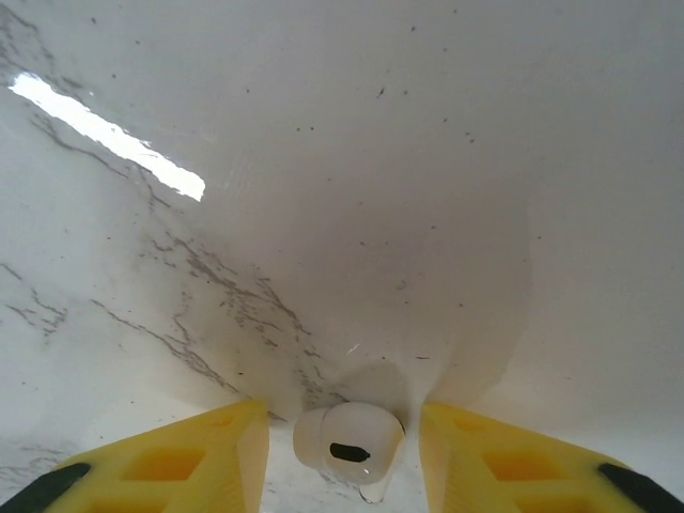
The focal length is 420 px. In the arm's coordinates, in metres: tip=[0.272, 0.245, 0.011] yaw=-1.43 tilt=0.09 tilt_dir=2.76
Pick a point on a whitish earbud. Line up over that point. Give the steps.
Whitish earbud: at (347, 440)
Going straight down, the gripper lands at: (348, 415)
Error right in the picture: about 0.000 m
Error up in the picture: about 0.005 m (measured parallel to the ground, though from here the point appears below the landing spot)
Picture right, in the arm's axes = (cos(yaw), sin(yaw)) = (cos(-1.43), sin(-1.43)) = (0.140, -0.990)
Picture up, in the arm's axes = (-sin(yaw), cos(yaw)) = (0.990, 0.140)
Move = error right * picture right + error up * picture up = 0.000 * (0.140, -0.990) + 0.005 * (0.990, 0.140) = (0.005, 0.001) m
Goal = tip + move = (0.272, 0.245) + (0.005, 0.001) = (0.277, 0.246) m
Length of the move = sqrt(0.005^2 + 0.001^2) = 0.005 m
Already lined up (within 0.02 m)? 0.005 < 0.02, so yes
